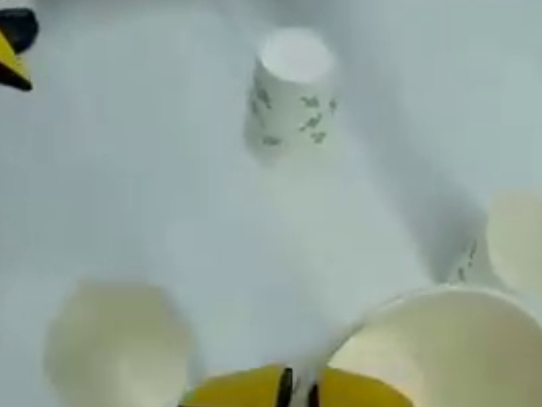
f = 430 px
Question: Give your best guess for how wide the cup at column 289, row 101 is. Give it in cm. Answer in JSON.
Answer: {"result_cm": 6}

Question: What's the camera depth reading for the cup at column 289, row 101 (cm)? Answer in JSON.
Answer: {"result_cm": 28}

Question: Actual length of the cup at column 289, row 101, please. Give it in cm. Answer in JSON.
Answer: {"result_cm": 8}

